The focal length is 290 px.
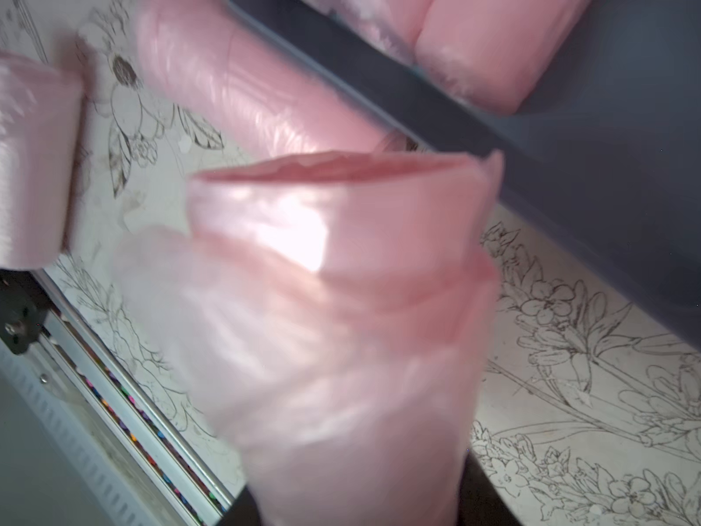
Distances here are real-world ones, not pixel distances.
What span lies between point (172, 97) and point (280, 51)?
6.6 centimetres

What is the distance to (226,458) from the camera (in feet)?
0.779

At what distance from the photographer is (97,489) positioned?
11.75 inches

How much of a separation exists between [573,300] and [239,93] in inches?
7.05

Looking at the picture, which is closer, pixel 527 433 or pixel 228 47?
pixel 228 47

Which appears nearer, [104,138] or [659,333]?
[659,333]

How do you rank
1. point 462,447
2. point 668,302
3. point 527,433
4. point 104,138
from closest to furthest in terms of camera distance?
point 462,447 < point 668,302 < point 527,433 < point 104,138

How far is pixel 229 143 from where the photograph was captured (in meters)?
0.191

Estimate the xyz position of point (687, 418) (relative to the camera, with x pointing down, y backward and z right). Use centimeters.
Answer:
(6.8, -13.0, 15.9)

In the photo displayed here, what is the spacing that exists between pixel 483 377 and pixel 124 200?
271 millimetres

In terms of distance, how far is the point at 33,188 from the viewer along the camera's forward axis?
219 mm

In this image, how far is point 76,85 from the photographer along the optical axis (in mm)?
213

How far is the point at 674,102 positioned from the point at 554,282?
0.082 meters

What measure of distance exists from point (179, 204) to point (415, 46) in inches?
7.10

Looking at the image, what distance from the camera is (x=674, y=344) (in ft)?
0.416

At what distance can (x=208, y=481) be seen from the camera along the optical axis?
0.815ft

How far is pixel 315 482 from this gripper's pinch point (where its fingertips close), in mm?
50

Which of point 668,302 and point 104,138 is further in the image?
point 104,138

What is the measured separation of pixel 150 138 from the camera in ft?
0.696

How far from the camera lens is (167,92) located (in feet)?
0.501

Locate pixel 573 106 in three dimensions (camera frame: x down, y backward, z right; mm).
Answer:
(-65, -123, 99)

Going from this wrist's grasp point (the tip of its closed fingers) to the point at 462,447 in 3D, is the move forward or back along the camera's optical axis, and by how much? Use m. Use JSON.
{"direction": "back", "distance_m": 0.034}

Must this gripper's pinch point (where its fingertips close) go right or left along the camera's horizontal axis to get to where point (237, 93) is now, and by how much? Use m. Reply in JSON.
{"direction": "left", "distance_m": 0.055}

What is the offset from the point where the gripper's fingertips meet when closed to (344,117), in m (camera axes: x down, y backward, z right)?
(-0.104, -0.023, -0.009)

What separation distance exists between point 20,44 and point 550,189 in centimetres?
38.4

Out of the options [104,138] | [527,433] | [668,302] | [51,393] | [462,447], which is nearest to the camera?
[462,447]

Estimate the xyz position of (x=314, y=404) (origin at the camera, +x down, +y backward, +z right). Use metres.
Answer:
(0.030, -0.068, -0.008)
